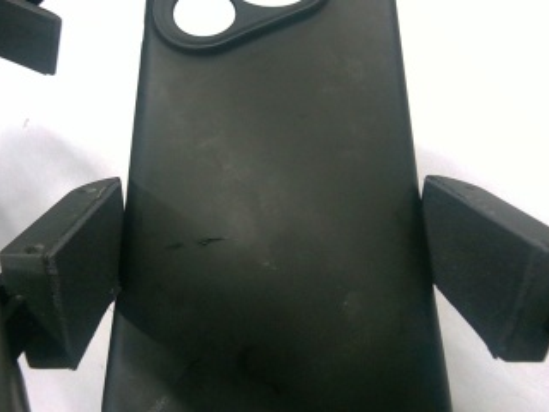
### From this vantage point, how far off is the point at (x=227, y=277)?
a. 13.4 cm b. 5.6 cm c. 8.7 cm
c

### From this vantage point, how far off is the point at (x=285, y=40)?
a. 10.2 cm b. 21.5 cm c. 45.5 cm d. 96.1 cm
a

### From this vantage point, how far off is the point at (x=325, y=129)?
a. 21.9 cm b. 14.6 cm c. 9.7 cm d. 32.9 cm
c

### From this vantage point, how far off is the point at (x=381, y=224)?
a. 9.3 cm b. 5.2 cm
a

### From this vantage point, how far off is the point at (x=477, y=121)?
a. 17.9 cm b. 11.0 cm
a

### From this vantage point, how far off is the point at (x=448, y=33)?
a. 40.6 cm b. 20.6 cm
b

